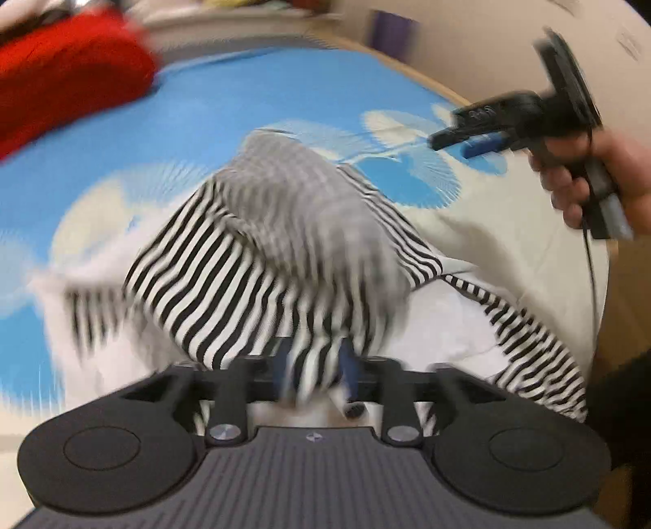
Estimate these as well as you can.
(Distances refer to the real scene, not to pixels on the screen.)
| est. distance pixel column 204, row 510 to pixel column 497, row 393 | 80 millimeters |
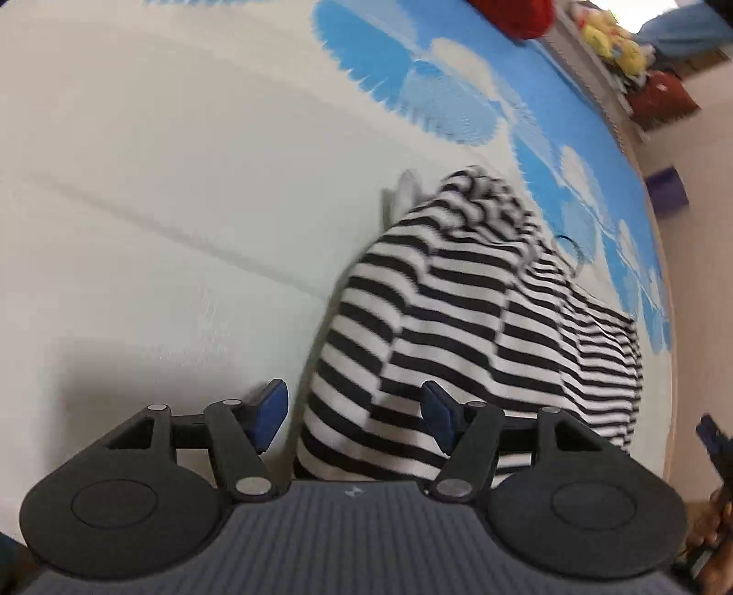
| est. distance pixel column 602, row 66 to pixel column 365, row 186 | 1485 millimeters |
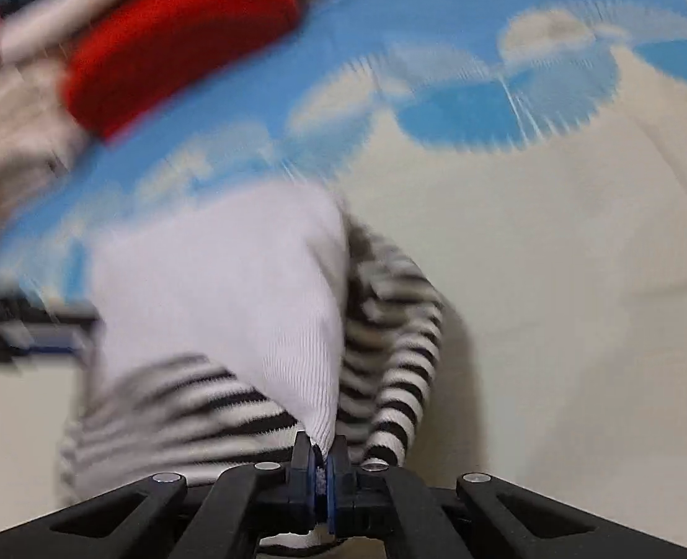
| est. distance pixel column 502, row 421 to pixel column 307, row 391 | 148 millimeters |
